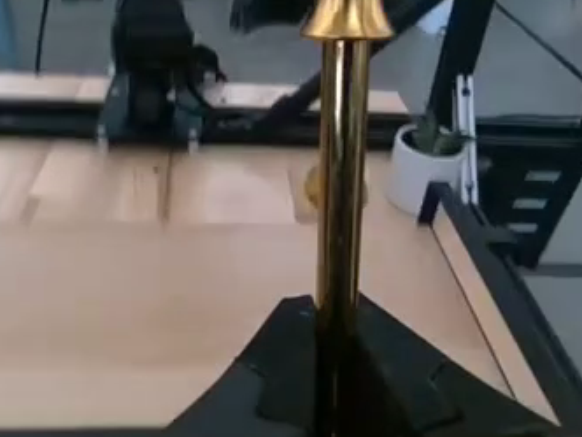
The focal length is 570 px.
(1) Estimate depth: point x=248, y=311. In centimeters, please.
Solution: About 28.8 centimeters
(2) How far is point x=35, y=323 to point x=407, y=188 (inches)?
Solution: About 17.4 inches
